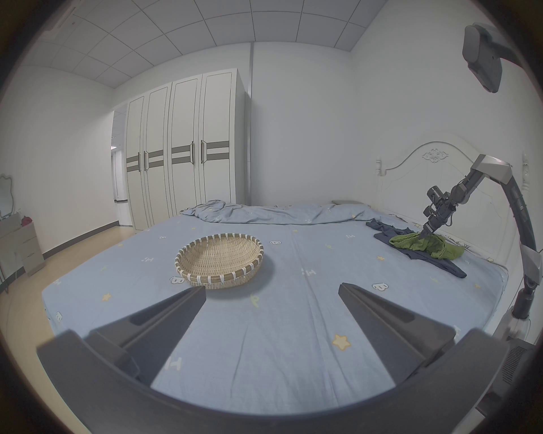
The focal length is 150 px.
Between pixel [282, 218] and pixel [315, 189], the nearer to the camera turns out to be pixel [282, 218].
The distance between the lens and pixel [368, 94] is 1262 millimetres.
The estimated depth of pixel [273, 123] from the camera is 1714 millimetres.
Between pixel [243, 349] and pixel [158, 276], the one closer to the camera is pixel [243, 349].
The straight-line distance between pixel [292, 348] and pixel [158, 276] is 442 millimetres.
